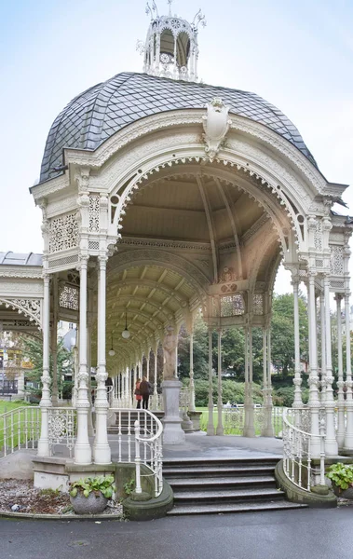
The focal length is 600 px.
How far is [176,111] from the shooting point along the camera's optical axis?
997 cm

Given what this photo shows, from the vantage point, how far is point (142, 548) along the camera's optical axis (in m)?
6.58

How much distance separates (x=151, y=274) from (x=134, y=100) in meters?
6.86

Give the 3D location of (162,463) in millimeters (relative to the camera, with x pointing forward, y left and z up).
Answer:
(9141, 212, -2786)

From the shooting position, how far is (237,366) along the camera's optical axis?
143 feet

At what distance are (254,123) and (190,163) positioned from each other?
1.76 m

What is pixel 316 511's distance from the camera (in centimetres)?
831

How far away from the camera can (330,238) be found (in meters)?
11.2

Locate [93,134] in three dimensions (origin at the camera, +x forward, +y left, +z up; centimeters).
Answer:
(1045, 144, 251)

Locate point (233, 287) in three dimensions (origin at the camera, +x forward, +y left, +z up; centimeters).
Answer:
(1497, -141, -20)

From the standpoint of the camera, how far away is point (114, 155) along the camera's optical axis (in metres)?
9.75

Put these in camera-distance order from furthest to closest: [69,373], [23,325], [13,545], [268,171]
1. [69,373]
2. [23,325]
3. [268,171]
4. [13,545]

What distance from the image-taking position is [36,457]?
929 centimetres

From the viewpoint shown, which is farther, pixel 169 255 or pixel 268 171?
pixel 169 255

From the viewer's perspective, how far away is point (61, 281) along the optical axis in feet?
41.2

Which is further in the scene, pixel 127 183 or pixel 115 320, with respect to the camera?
pixel 115 320

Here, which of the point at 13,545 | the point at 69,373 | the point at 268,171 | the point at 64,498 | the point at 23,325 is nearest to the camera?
the point at 13,545

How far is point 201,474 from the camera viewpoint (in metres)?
9.07

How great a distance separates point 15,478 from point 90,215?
4432 mm

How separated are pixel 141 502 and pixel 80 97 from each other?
26.9ft

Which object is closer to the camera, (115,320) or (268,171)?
(268,171)

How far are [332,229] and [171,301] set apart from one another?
8283mm

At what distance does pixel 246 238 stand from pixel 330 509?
7538 millimetres
